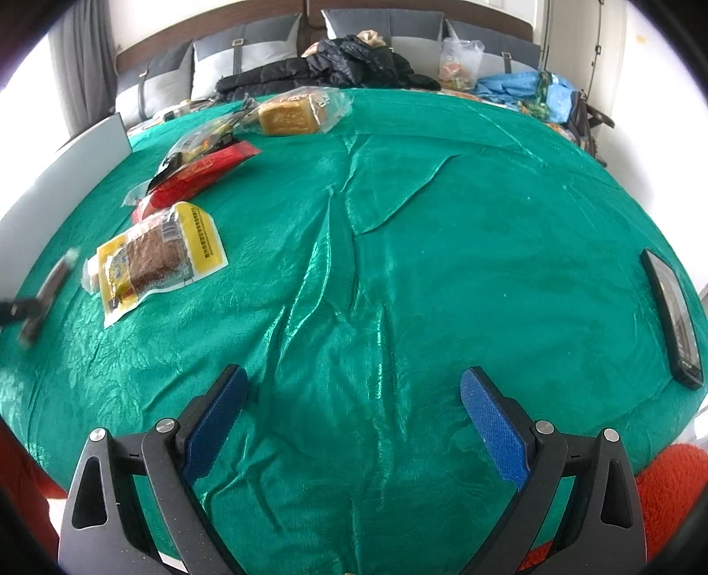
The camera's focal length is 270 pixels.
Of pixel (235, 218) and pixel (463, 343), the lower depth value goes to pixel (463, 343).
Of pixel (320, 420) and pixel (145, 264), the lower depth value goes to pixel (320, 420).
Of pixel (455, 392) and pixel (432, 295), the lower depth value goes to pixel (455, 392).
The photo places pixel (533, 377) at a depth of 0.11 meters.
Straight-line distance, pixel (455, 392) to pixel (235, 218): 0.18 meters.
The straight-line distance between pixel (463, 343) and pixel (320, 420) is 0.08 meters.
